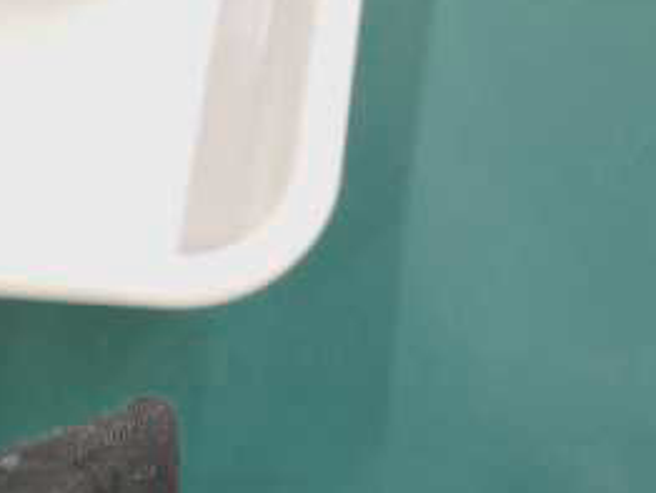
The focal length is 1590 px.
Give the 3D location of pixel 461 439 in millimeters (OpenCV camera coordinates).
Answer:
(29, 43, 349)

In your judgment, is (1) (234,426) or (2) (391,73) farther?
(2) (391,73)

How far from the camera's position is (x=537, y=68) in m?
0.390

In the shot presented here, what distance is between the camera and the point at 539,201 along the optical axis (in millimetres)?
374

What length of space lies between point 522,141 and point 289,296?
0.223 ft

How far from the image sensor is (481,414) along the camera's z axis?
35.2 centimetres

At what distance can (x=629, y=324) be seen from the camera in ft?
1.177

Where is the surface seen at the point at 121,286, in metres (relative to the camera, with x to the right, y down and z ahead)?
(-0.042, 0.008, 0.325)

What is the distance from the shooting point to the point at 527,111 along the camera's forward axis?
0.385m

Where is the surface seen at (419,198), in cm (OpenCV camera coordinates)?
(2.2, -1.1, 37.7)

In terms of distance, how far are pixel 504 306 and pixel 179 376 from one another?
75 millimetres

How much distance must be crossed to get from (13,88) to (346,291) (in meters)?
0.097

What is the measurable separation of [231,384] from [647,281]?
98 millimetres

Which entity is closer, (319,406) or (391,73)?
(319,406)

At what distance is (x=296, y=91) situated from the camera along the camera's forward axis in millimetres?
356

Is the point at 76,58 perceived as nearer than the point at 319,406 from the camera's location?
No

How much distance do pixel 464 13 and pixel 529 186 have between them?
0.051 m

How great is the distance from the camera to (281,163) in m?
0.350

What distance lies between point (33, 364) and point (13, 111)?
0.217 feet

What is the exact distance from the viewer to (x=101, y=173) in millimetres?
383

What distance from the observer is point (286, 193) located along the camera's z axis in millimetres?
333
